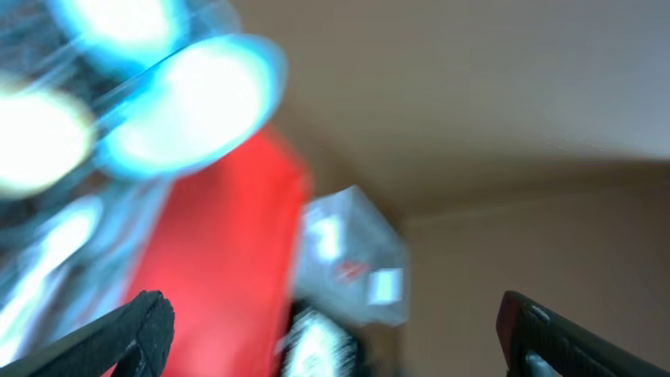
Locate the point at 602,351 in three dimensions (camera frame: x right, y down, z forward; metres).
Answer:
(0.049, 0.030, 0.062)

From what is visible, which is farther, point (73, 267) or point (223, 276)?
point (223, 276)

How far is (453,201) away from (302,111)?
58.8 centimetres

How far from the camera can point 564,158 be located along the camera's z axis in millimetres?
862

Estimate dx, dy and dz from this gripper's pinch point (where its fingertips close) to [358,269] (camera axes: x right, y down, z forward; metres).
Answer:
(0.058, 0.167, 0.758)

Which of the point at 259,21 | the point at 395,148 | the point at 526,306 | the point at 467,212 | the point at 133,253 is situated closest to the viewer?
the point at 526,306

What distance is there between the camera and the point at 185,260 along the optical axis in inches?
17.73

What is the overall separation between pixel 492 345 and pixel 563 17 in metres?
0.749

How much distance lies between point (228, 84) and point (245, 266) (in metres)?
0.295

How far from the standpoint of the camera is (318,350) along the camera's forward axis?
26.04 inches

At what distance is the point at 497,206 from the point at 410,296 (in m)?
0.376

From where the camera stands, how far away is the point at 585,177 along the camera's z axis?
0.922 m

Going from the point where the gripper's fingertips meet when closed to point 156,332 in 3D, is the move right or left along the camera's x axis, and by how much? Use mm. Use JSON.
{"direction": "left", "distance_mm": 46}

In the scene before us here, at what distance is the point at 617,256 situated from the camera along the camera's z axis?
2.669 ft

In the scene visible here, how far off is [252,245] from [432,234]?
0.688 metres

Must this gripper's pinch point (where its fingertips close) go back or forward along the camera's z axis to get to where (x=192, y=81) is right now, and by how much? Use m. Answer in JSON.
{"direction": "forward", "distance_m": 0.264}

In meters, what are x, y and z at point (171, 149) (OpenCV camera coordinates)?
(-0.173, -0.042, 0.357)

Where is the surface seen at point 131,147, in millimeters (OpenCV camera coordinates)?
(-213, -44, 352)

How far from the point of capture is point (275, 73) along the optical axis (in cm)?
70.2

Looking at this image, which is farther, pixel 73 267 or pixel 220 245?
pixel 220 245

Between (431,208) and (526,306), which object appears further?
(431,208)

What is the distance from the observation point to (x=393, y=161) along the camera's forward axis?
0.932m

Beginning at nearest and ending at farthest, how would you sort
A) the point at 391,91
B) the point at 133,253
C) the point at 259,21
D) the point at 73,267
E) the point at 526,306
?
the point at 526,306, the point at 73,267, the point at 133,253, the point at 259,21, the point at 391,91

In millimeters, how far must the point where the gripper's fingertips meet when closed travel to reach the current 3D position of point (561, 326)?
55

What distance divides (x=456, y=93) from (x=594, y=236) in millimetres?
536

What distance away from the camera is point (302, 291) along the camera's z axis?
645mm

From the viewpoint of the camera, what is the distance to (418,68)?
664 millimetres
